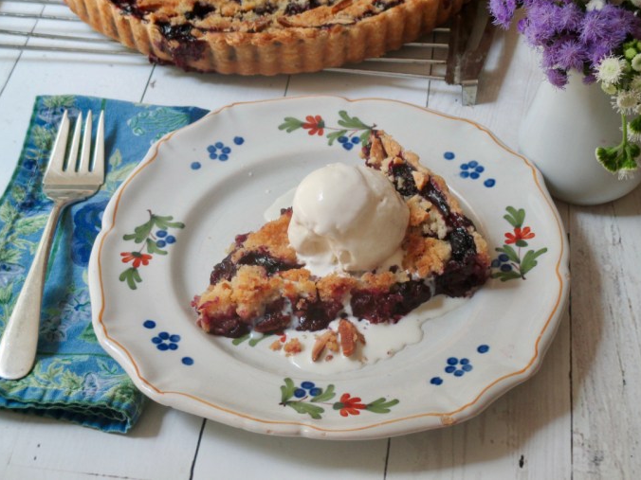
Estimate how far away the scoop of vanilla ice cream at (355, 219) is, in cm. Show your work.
Edges: (290, 219), (409, 219)
Physical size: about 5.7 cm
Apparent size = 409 - 290 = 119 px
Focal length: about 1170 px
Distance = focal length * physical size / apparent size = 1170 * 5.7 / 119 = 56.0 cm
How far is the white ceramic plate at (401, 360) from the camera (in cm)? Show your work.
Edges: (88, 270), (570, 270)
Physical size: about 23.5 cm
Apparent size = 570 - 88 = 482 px
Distance = focal length * physical size / apparent size = 1170 * 23.5 / 482 = 57.0 cm
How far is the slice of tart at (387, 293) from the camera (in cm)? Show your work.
Edges: (209, 335), (423, 165)
Physical size: about 13.1 cm
Apparent size = sqrt((423 - 209)^2 + (335 - 165)^2) = 273 px
Distance = focal length * physical size / apparent size = 1170 * 13.1 / 273 = 56.1 cm
